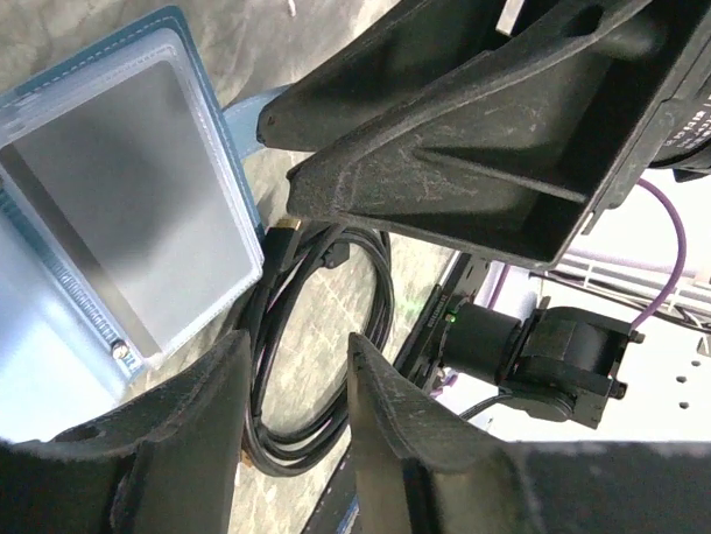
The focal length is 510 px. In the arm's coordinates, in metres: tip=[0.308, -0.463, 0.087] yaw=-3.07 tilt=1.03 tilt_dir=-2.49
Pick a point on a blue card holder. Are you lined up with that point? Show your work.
Blue card holder: at (42, 247)
Going straight down, the gripper lands at: (176, 296)
Gap right in the picture ≈ -0.041 m
Gap up in the picture ≈ 0.029 m
Picture right, in the arm's axes = (cos(yaw), sin(yaw)) = (cos(-3.07), sin(-3.07)) = (-0.997, -0.072)
Picture up, in the arm's axes = (-sin(yaw), cos(yaw)) = (0.072, -0.997)
Move = gap right · picture right + gap up · picture up = -0.041 · (-0.997, -0.072) + 0.029 · (0.072, -0.997) = (0.043, -0.026) m
Target = tip + move = (0.308, -0.463) + (0.043, -0.026) = (0.351, -0.489) m
Length of the move = √(0.043² + (-0.026)²) = 0.050 m
Lined up (within 0.02 m)? 0.050 ≥ 0.02, so no
